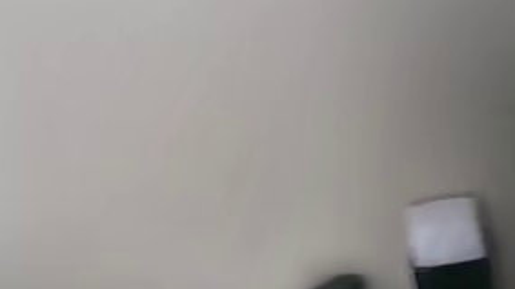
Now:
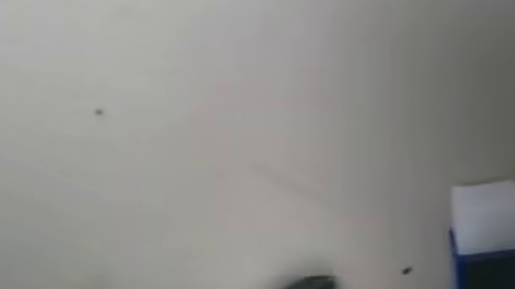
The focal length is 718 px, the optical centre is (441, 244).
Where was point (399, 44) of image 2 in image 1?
out of view
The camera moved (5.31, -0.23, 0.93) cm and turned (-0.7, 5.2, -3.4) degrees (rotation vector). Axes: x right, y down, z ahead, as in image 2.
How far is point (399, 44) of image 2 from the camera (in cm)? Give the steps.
Match in image 1: out of view, so can't triangulate
Depth by eye ≈ 11.0 cm
